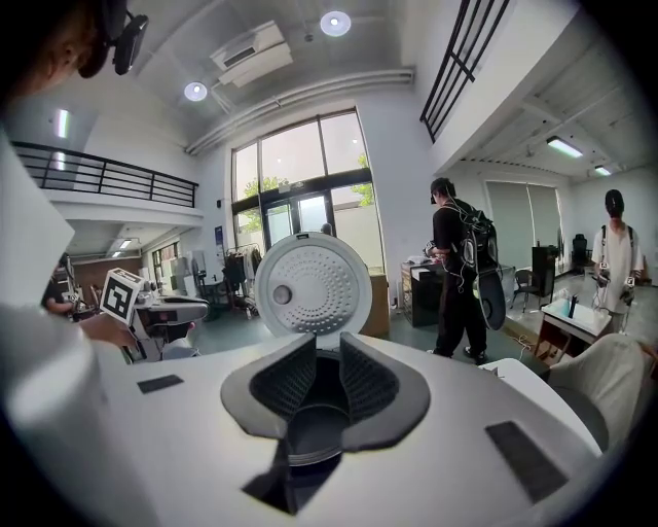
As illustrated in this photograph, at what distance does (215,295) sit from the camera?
3152mm

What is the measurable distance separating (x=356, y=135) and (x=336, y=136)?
42.8cm

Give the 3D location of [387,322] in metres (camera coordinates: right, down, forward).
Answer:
(0.730, 0.820, 1.825)

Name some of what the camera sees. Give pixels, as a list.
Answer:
- person [464, 269]

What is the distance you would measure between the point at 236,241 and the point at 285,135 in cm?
288.8

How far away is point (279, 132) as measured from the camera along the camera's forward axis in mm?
3137

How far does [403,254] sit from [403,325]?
4.040 feet

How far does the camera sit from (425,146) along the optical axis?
91.24 inches

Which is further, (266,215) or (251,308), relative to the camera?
(266,215)

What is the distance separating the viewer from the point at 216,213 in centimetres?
331.6

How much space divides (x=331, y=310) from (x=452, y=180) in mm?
3385

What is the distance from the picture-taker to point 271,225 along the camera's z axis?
11.078ft

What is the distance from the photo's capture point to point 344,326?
323 mm

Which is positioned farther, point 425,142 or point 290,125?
point 290,125

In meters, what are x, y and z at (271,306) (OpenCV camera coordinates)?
(-0.135, 0.113, 0.345)

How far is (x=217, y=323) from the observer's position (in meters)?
2.552

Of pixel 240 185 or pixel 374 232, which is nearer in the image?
pixel 374 232

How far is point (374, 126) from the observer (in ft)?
8.187
